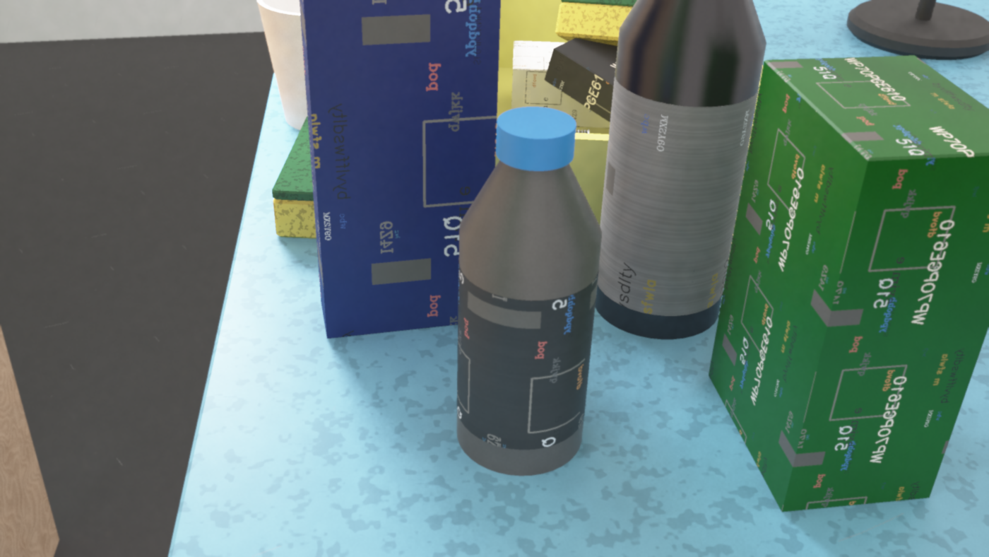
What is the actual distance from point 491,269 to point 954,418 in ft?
0.65

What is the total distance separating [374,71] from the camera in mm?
459

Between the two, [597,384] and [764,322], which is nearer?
[764,322]

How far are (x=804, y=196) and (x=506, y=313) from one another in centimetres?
12.3

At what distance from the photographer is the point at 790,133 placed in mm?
404

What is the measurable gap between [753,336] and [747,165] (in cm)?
7.5

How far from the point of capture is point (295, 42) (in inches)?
27.41

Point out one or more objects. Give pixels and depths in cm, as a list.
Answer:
- box (855, 278): 37.3 cm

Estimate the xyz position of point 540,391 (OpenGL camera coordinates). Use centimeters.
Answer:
(1.9, -4.6, -42.4)

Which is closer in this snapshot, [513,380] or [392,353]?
[513,380]

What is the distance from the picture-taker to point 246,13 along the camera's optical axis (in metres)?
3.00

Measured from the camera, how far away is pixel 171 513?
1.40 metres

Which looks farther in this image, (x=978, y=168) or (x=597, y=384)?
(x=597, y=384)

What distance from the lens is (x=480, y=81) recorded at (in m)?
0.47

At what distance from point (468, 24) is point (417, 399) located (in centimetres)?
17.5

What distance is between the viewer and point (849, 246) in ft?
1.20

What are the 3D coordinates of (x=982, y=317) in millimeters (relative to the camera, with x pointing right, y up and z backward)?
(185, -15, -392)

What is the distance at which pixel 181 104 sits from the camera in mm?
2564
